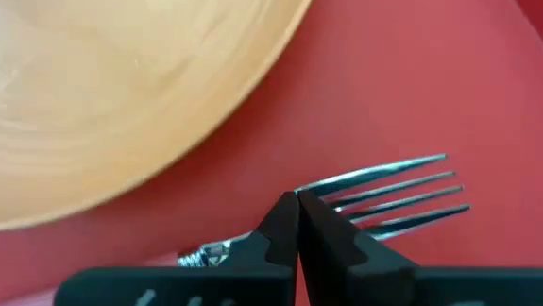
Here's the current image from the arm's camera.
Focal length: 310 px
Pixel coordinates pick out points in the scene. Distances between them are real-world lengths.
The straight-line distance between the spot at (x=18, y=280) and the spot at (x=31, y=97) is 8.0 centimeters.
Looking through the camera, the spot at (x=278, y=180) is about 12.6 centimeters away.
The picture puts the spot at (x=286, y=203) at a depth of 9.3 centimeters.
